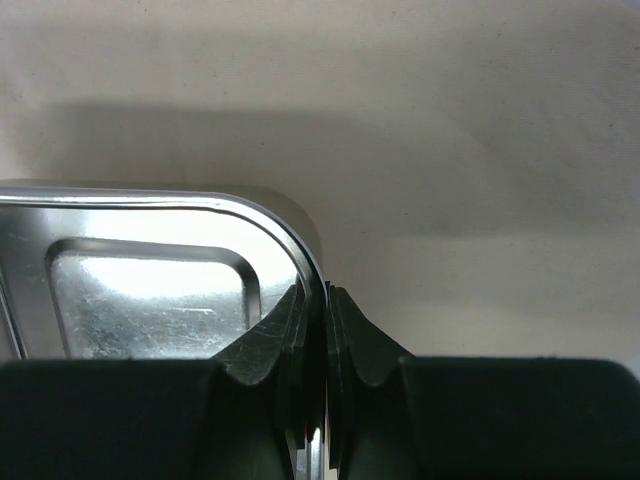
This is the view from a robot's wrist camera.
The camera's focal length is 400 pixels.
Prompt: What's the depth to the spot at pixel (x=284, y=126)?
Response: It's roughly 14.1 cm from the lens.

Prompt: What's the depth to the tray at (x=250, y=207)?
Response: It's roughly 13.6 cm from the lens.

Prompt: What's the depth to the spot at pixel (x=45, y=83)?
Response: It's roughly 15.1 cm from the lens.

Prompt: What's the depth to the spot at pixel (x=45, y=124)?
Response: It's roughly 16.4 cm from the lens.

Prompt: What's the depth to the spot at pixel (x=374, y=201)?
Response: It's roughly 15.1 cm from the lens.

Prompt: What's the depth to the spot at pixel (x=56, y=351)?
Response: It's roughly 17.9 cm from the lens.

